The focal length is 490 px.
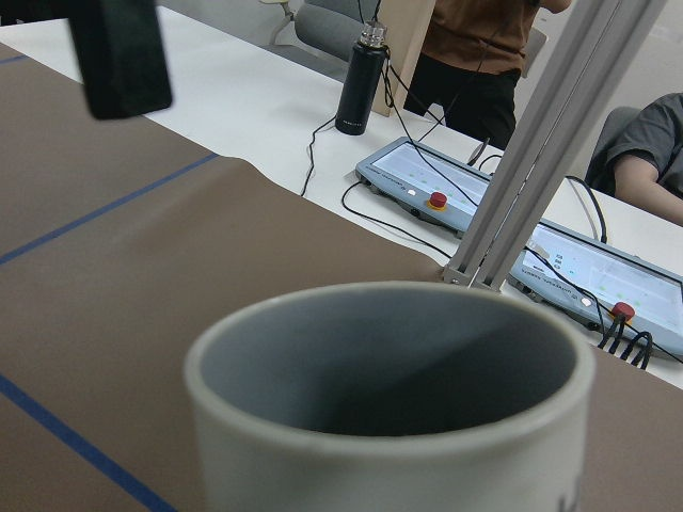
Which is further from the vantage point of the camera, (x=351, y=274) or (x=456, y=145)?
(x=456, y=145)

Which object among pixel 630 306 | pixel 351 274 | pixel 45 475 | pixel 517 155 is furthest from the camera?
pixel 630 306

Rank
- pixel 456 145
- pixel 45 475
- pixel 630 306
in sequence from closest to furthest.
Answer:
pixel 45 475
pixel 630 306
pixel 456 145

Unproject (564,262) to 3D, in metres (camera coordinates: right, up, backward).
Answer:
(0.372, -0.014, -0.830)

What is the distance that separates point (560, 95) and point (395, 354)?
1.213 feet

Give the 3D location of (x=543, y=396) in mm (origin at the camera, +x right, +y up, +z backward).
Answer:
(54, -38, -132)

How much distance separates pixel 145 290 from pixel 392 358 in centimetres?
39.1

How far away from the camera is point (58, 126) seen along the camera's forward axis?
0.678 m

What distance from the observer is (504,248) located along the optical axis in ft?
1.755

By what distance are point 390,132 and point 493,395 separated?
1.050m

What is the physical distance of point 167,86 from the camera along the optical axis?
267 millimetres

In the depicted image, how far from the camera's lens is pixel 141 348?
0.437 m

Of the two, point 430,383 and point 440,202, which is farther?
point 440,202

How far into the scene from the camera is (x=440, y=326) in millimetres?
154

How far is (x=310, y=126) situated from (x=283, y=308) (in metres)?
0.978

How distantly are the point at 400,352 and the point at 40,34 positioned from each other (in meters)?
1.321

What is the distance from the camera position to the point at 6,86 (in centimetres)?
73.0

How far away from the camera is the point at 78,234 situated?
1.735 ft

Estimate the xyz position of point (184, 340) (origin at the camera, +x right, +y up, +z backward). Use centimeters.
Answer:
(-14.6, -7.9, -45.3)

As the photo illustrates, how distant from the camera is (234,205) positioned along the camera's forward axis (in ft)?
2.060

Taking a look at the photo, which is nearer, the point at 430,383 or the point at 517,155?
the point at 430,383

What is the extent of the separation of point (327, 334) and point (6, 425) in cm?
33.2

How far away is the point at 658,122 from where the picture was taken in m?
1.275
